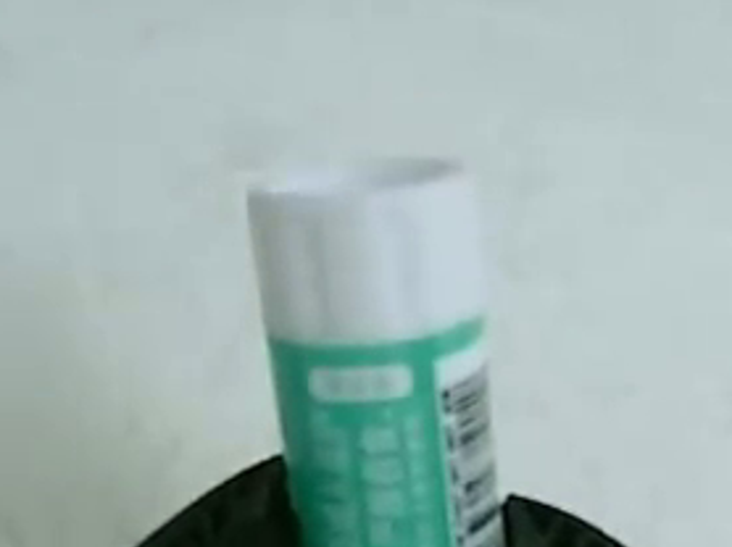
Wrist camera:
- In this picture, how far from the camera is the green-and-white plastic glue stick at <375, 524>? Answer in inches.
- 4.6 in
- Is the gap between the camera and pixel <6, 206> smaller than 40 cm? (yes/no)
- yes
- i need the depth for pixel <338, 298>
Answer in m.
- 0.115 m
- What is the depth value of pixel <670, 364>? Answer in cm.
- 24.1 cm
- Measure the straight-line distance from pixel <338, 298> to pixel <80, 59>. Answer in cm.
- 16.8 cm
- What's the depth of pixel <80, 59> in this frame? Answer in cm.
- 26.4 cm
